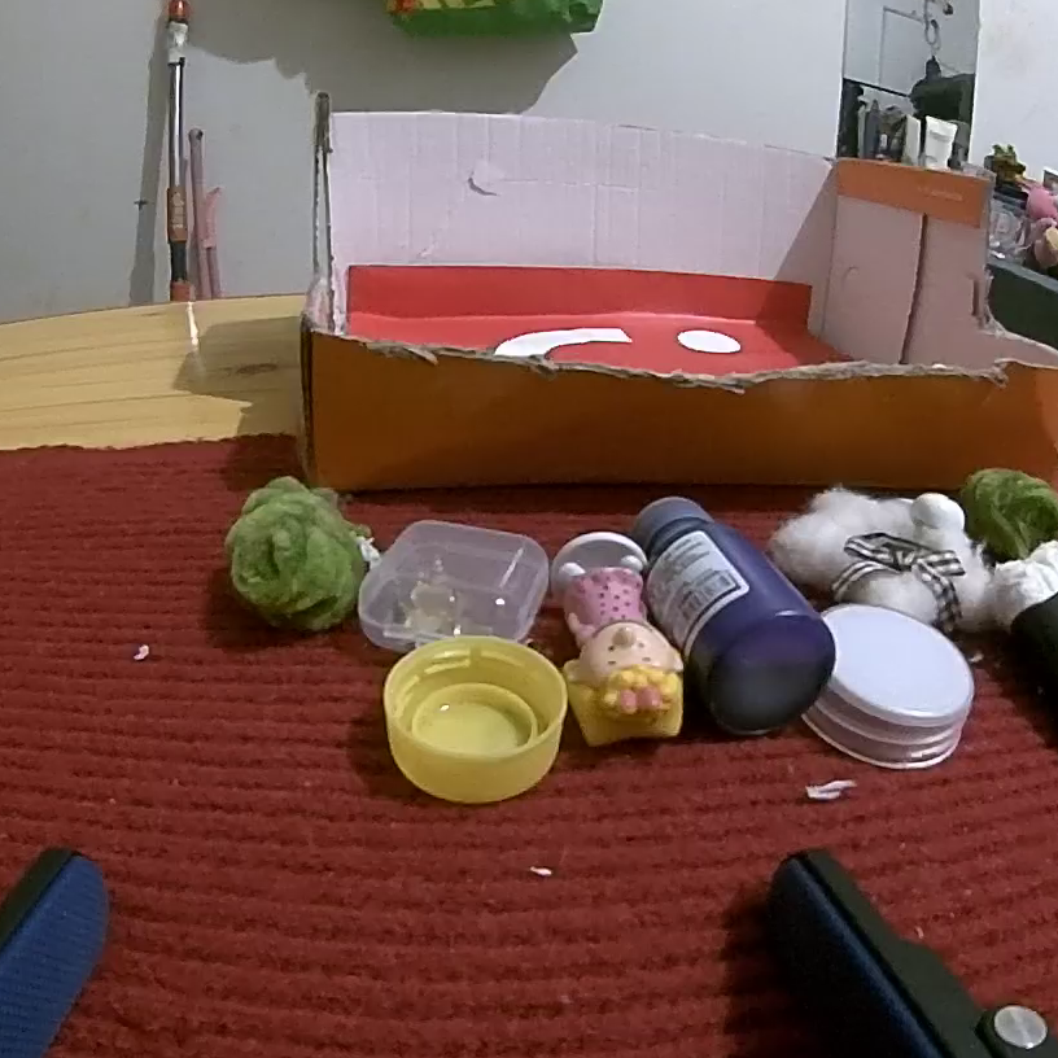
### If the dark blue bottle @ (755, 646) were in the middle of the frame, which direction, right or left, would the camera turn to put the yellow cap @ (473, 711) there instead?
left

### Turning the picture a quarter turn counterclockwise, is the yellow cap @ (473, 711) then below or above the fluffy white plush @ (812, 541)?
below

